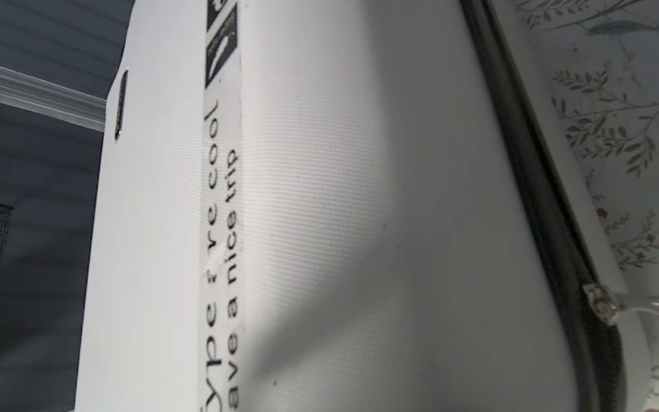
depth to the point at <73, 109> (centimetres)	81.5
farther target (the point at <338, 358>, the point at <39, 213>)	point at <39, 213>
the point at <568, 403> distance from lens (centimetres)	11.3
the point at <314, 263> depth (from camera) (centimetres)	10.5
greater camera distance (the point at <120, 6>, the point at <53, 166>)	point at <53, 166>
